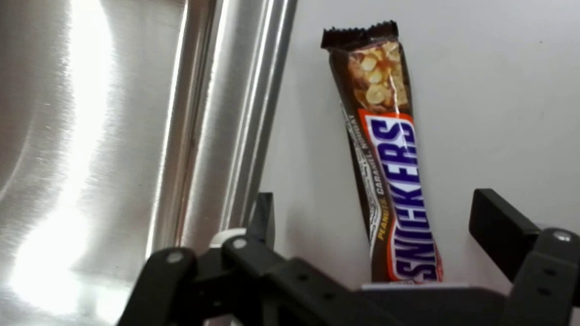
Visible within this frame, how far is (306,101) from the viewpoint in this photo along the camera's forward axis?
0.173 meters

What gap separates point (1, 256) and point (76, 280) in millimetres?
61

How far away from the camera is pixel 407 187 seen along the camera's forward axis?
5.84 inches

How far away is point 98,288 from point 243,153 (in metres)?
0.204

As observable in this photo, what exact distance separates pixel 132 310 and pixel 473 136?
6.40 inches

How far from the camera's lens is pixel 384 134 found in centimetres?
14.8

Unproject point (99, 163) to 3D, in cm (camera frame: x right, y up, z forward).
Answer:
(-14.5, 0.0, 28.6)

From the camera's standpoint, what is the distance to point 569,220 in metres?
0.187

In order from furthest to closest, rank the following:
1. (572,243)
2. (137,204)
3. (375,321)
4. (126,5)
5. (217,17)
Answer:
(137,204) → (126,5) → (217,17) → (572,243) → (375,321)

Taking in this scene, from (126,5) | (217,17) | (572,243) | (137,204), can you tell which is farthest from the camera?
(137,204)

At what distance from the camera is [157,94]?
272 millimetres

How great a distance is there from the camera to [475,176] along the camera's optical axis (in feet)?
0.595

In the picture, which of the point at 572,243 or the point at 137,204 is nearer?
the point at 572,243

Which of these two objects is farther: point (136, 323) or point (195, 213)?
point (195, 213)

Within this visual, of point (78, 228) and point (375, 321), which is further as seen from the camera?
point (78, 228)

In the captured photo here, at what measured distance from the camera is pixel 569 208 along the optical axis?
18.5 cm

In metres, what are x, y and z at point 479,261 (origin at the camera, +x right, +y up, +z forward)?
(0.100, -0.052, 0.191)

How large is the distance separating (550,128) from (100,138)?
291mm

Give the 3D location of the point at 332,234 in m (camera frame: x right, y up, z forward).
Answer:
(0.022, -0.037, 0.187)

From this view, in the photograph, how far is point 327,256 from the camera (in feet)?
0.623

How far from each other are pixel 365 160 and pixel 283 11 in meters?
0.076

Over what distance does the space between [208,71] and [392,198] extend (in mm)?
101

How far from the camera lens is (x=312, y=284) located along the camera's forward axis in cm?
8.7
